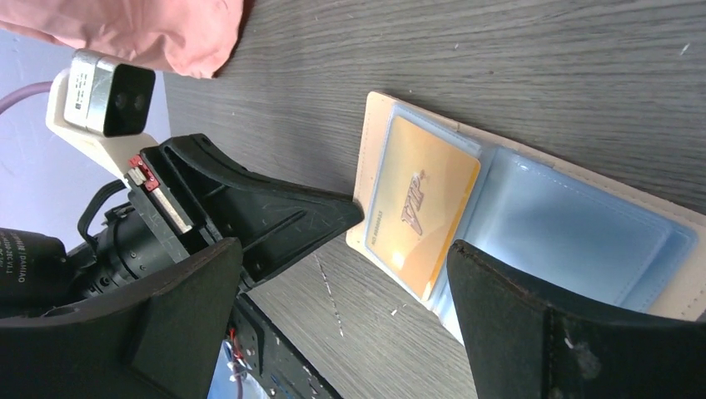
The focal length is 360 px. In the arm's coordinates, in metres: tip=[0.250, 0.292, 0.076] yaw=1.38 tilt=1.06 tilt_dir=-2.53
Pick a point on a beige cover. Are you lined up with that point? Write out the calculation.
Beige cover: pixel (680, 303)
Going straight down, the gripper lands at: (421, 226)
Error right in the picture ~ 0.098 m
Error up in the picture ~ -0.005 m
Picture right, in the arm's axes = (cos(yaw), sin(yaw)) = (cos(1.38), sin(1.38)) = (0.190, 0.982)
Picture up, in the arm's axes = (-sin(yaw), cos(yaw)) = (-0.982, 0.190)
Move = error right * picture right + error up * picture up = 0.098 * (0.190, 0.982) + (-0.005) * (-0.982, 0.190) = (0.024, 0.095) m
Goal = tip + move = (0.250, 0.292) + (0.024, 0.095) = (0.274, 0.387) m
Length of the move = sqrt(0.024**2 + 0.095**2) = 0.098 m
Lined up (within 0.02 m)? 0.098 >= 0.02, so no
